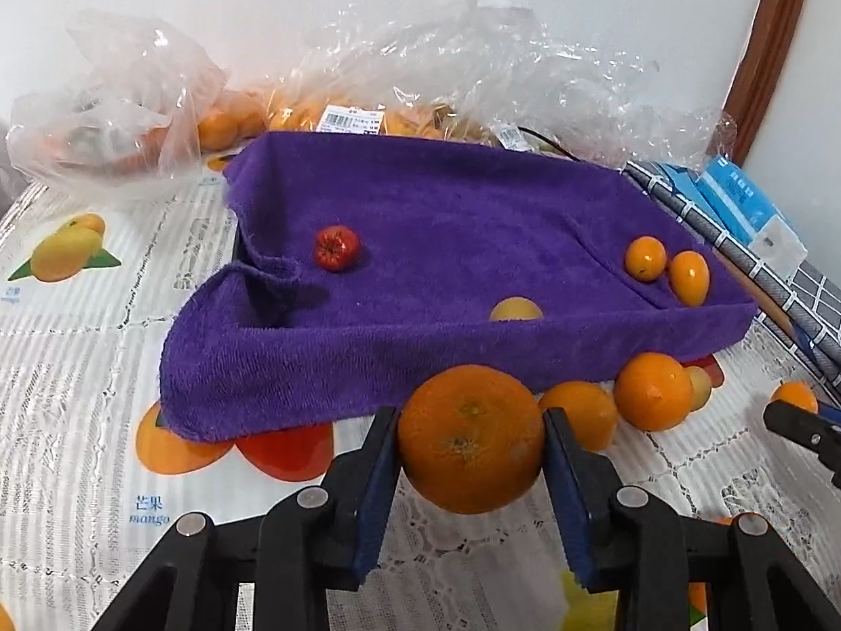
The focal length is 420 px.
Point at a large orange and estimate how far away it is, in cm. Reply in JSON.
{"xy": [471, 439], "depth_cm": 9.9}
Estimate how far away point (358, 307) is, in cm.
19.7
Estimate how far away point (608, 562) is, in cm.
6.5
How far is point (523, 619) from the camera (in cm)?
11.1
